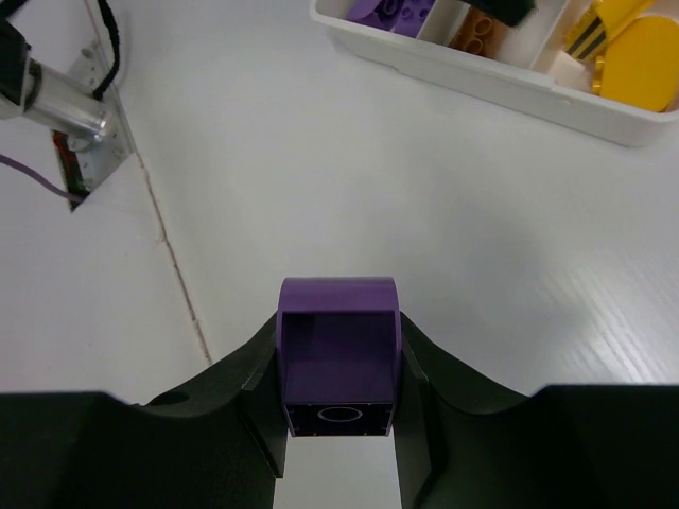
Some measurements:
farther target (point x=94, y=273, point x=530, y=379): point x=94, y=273
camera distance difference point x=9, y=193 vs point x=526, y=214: 31.4 centimeters
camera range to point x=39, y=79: 45.5 centimeters
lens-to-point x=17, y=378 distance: 53.1 centimeters
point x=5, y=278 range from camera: 57.6 centimeters
